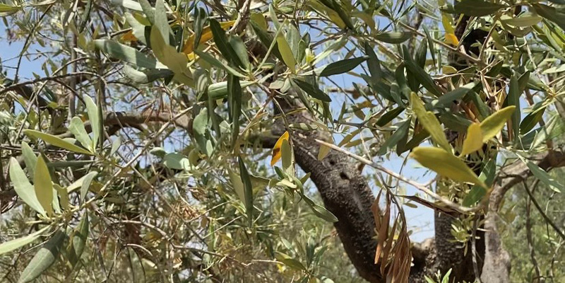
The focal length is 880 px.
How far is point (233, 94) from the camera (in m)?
0.816
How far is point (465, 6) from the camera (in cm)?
87.1
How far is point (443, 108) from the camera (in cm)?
86.7
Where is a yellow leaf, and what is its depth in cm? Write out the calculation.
Pixel: (445, 165)
Endpoints: (413, 149), (486, 185)
Size in the image = √((486 - 413)² + (185 - 149)²) = 81 px
Physical size ≈ 6.0 cm
Distance from the camera = focal length · physical size / size in the image = 880 · 6.0 / 81 = 65.2 cm
